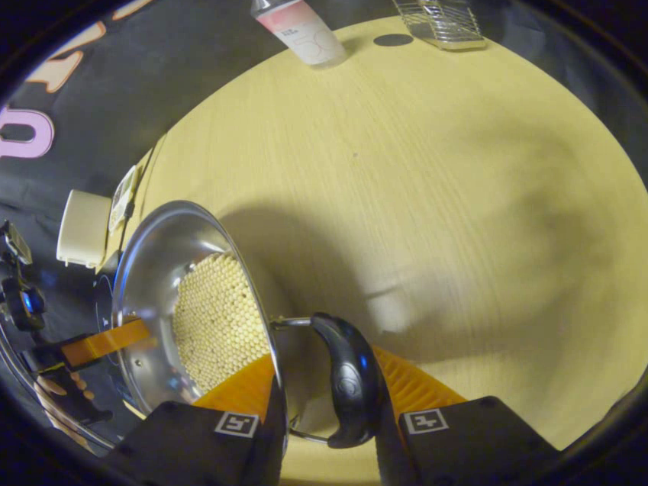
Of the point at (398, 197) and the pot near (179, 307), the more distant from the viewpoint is the pot near (179, 307).
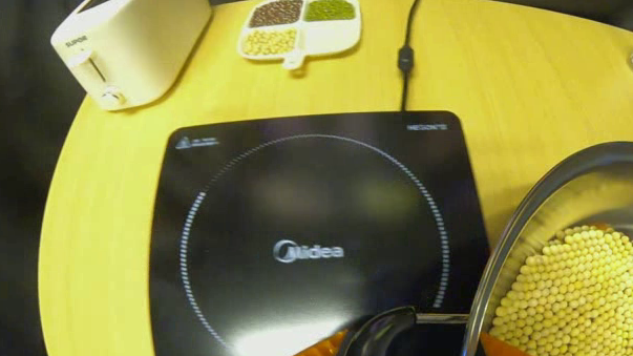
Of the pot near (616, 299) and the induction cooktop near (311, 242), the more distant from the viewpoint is the induction cooktop.
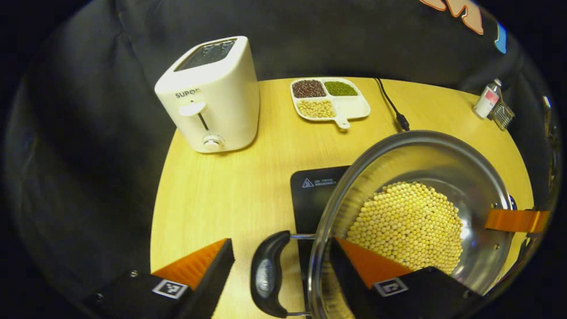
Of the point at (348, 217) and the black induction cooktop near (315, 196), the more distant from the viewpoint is the black induction cooktop near (315, 196).
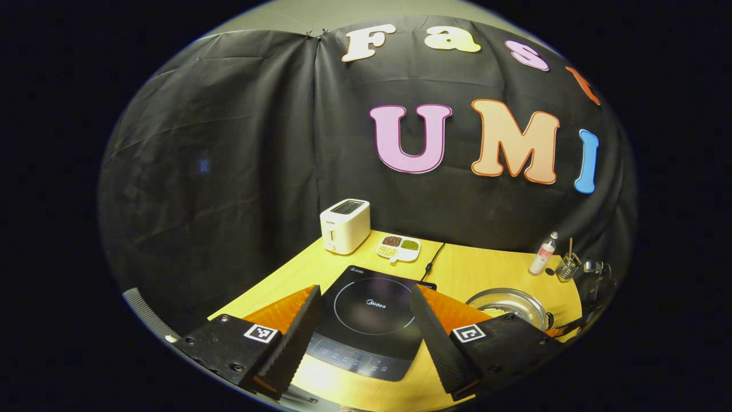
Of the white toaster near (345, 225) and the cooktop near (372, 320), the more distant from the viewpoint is the white toaster.
